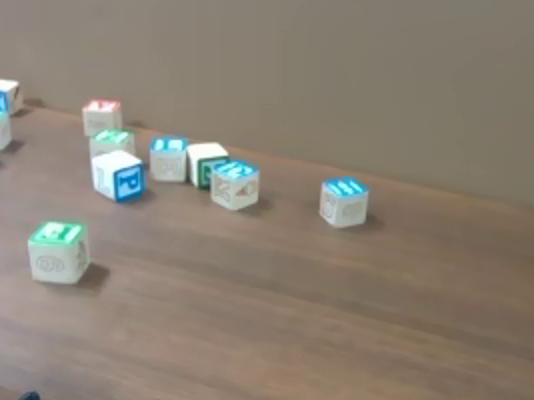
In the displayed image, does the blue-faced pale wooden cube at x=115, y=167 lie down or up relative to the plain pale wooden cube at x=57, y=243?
up
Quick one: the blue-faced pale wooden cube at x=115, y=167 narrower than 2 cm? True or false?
false
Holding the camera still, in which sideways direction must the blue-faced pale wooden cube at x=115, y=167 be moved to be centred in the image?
right
